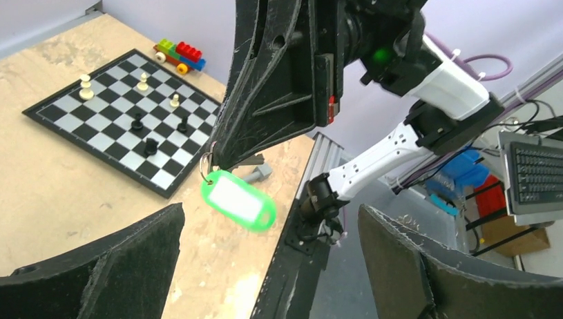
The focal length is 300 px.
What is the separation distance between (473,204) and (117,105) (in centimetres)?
248.9

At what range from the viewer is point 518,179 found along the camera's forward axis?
58.4 cm

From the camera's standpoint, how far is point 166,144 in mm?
661

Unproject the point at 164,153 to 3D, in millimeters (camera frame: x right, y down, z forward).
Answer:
(-254, -13, 645)

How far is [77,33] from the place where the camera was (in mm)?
757

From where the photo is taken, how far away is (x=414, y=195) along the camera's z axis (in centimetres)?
97.0

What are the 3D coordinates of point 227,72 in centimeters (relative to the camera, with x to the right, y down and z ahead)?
(-15.8, -25.6, 87.9)

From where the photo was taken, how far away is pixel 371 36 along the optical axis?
26.3cm

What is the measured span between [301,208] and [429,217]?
481 millimetres

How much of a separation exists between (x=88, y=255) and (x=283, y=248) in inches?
23.74

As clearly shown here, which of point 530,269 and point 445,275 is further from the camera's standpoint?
point 530,269

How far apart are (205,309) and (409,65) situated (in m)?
0.505

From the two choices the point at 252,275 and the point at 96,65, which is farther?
the point at 96,65

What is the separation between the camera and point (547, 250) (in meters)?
2.229

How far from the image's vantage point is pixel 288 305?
58.8 centimetres

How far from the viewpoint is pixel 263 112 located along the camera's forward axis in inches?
7.23

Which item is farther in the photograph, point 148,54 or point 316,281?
point 148,54
